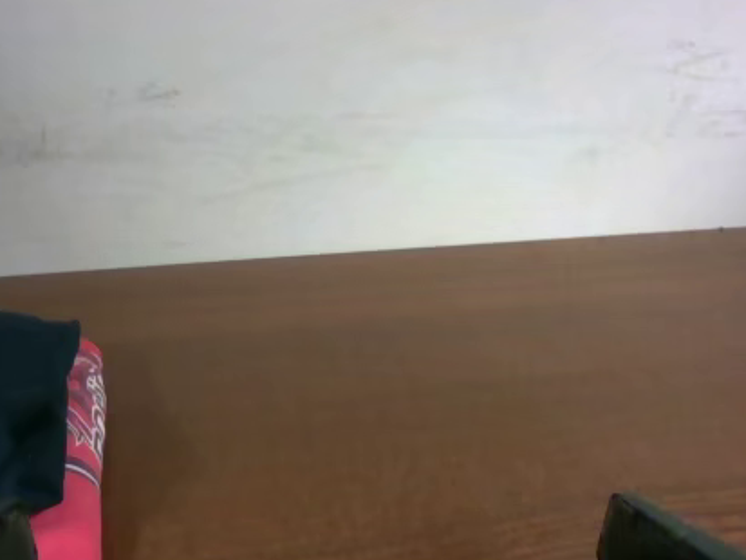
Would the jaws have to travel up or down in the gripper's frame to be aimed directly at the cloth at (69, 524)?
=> down
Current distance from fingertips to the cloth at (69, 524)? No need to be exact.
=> ~22 centimeters
